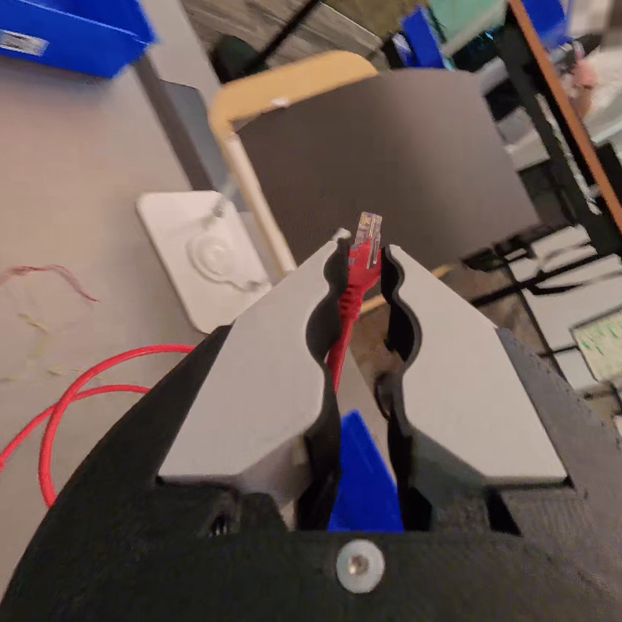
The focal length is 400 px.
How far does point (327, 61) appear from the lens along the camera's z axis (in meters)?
0.534

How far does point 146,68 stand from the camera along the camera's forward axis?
69.6 cm

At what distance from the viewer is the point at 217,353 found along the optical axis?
0.296 ft

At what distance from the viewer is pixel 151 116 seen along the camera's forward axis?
2.193 ft

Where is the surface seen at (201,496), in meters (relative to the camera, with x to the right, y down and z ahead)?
(-0.016, 0.027, 0.065)

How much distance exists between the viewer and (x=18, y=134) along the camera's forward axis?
0.522 m

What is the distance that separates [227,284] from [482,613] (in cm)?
63.0

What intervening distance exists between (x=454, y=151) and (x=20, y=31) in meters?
0.564

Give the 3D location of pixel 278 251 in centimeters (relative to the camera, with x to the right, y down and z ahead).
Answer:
(-3.5, -7.6, 49.7)

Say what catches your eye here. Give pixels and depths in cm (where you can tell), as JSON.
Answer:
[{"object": "chair", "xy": [353, 129], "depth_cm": 53.2}, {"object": "white flat stand", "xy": [201, 254], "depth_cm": 63.3}, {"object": "red ethernet cord", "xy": [360, 264]}]

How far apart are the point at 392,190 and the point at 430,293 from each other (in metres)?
0.467

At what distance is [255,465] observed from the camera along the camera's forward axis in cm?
6.8

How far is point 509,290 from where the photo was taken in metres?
1.903

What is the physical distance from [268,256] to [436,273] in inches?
13.04

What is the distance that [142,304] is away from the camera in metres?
0.554
